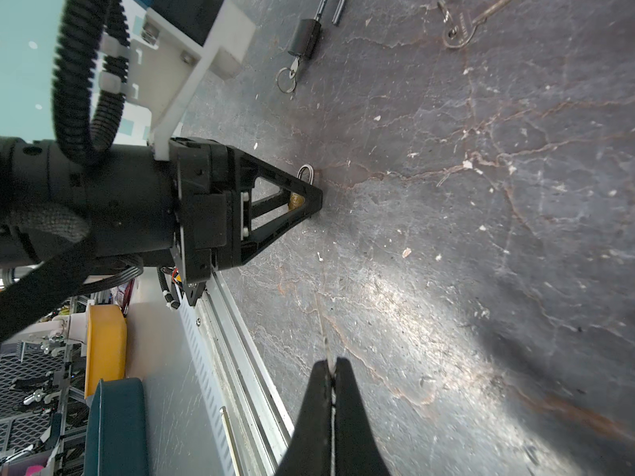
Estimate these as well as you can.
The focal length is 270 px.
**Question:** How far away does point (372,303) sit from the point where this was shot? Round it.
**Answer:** 17 centimetres.

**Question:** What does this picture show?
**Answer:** A black robot gripper reaches over a dark, cracked-looking stone-patterned surface with a few small metal items on it, while bins and other equipment sit in the background.

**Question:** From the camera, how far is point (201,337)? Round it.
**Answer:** 36 centimetres.

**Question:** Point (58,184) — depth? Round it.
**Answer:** 12 centimetres.

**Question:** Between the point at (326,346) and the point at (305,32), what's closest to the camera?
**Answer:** The point at (326,346).

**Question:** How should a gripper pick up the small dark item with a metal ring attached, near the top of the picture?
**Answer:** Close the fingers gently around its dark body rather than the loose ring, then lift it straight off the surface.

